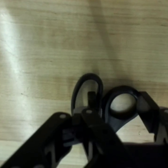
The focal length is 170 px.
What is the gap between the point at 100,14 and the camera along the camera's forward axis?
157mm

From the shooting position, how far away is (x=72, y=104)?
17.3 centimetres

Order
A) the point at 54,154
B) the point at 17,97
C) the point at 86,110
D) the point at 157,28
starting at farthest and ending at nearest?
the point at 17,97 > the point at 157,28 > the point at 86,110 > the point at 54,154

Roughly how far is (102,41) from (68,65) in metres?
0.040

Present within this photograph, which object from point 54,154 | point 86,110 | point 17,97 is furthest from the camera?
point 17,97

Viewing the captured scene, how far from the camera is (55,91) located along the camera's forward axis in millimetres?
176

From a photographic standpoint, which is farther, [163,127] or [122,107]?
[122,107]

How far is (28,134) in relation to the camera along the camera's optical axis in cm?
19.0

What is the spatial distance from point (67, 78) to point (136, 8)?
3.59 inches

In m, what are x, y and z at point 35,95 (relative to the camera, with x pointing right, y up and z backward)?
(-0.049, -0.011, -0.177)

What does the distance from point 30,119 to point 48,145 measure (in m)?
0.102

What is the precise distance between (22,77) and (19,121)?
0.160ft

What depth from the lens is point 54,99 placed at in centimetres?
17.8

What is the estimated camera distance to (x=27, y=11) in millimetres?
158

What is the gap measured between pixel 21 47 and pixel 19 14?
0.030m

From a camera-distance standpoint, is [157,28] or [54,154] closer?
[54,154]

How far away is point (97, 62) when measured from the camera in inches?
6.57

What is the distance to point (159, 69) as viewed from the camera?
6.57 inches

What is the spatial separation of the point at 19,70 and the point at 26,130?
66 mm

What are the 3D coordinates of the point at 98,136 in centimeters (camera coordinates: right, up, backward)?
(0.7, -2.8, -9.0)

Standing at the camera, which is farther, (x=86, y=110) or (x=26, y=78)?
(x=26, y=78)

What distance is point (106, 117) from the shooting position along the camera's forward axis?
0.563 ft

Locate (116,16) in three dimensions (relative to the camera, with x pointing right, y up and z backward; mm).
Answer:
(30, 62, -156)
